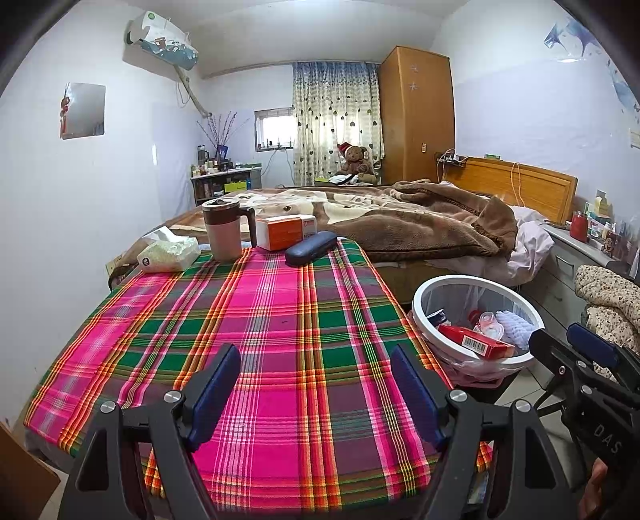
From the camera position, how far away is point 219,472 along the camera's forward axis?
14.5 centimetres

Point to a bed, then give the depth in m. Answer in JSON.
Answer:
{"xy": [400, 223], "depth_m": 0.819}

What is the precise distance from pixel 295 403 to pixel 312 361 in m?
0.061

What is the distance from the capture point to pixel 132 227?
1.439 m

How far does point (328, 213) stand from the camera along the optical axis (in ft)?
3.659

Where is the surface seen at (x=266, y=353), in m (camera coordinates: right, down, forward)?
(-0.061, 0.087, 0.283)

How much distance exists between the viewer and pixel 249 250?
58.5 cm

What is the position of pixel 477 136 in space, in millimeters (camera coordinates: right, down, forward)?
(1323, -1191, 1445)

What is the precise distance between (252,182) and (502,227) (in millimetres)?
2373

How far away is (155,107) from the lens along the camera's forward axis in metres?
1.387

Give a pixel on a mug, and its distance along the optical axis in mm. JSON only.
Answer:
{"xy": [222, 230], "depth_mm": 500}

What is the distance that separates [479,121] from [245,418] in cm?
231.4

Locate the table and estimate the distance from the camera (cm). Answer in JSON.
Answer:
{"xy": [279, 320], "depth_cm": 34.2}

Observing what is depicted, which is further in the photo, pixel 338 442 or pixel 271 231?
pixel 271 231

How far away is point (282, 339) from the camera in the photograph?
1.003 feet

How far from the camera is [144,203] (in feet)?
5.098

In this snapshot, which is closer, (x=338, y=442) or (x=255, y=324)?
(x=338, y=442)

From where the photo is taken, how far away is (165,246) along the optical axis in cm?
48.4

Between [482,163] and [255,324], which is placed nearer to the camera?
[255,324]

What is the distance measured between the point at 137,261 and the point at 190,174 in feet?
6.592
